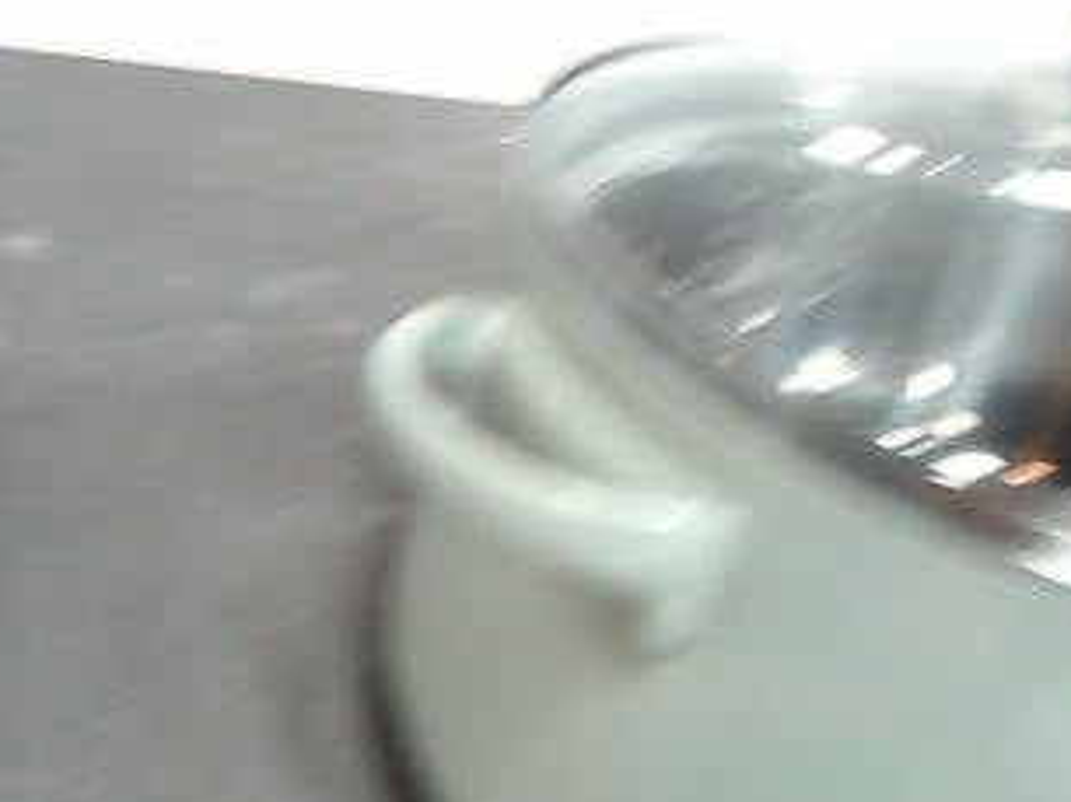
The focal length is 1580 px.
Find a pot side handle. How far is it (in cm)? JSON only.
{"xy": [652, 548], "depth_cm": 23.7}
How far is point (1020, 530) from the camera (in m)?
0.221
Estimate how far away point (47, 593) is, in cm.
38.4
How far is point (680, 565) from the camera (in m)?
0.239
